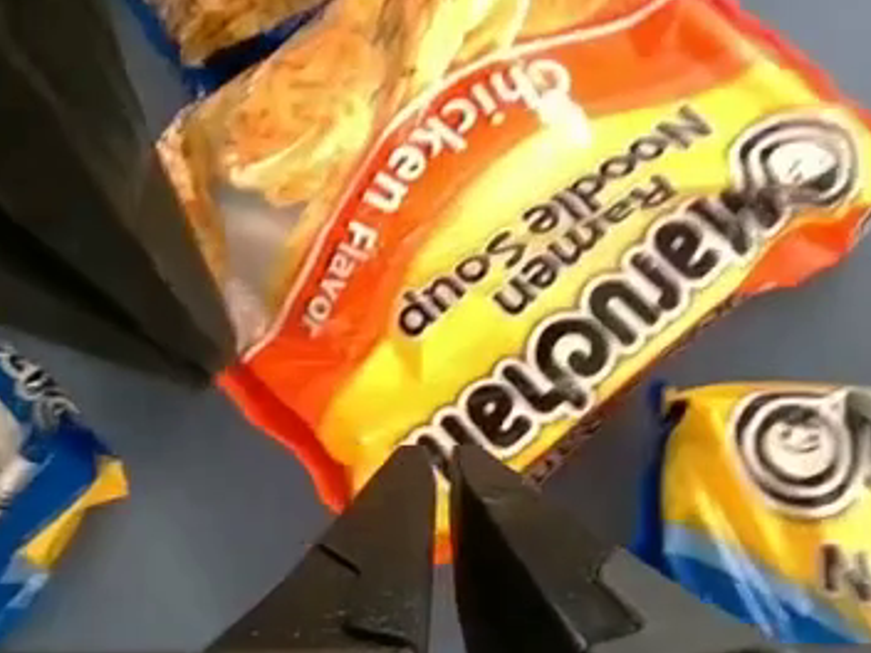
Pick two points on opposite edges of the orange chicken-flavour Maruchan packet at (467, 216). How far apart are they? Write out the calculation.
Physical span ~ 11.8 cm
Opposite edges: (235, 395), (738, 10)
Span in the image = sqrt((738 - 235)**2 + (395 - 10)**2) = 633 px
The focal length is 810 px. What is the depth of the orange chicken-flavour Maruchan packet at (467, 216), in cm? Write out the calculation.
Depth = focal length * physical span / span in the image = 810 * 11.8 / 633 = 15.1 cm
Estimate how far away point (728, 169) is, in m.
0.14
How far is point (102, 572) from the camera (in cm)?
17.4
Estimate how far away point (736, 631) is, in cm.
6.2
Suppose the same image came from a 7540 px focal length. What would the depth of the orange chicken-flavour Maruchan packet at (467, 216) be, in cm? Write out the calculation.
Depth = focal length * physical span / span in the image = 7540 * 11.8 / 633 = 140.6 cm
